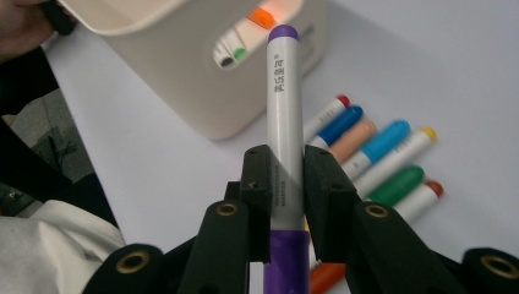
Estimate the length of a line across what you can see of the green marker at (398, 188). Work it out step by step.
Real size ~ 1.5 cm
Opposite edges: (391, 178), (404, 195)
Apparent size = sqrt((404 - 391)**2 + (195 - 178)**2) = 21 px
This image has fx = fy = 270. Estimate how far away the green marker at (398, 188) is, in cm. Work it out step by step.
Depth = focal length * real size / apparent size = 270 * 1.5 / 21 = 19.3 cm
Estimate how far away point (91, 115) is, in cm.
32.8
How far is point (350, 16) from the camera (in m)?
0.295
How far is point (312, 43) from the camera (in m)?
0.237
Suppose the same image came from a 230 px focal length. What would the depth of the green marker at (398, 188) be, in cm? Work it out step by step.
Depth = focal length * real size / apparent size = 230 * 1.5 / 21 = 16.4 cm
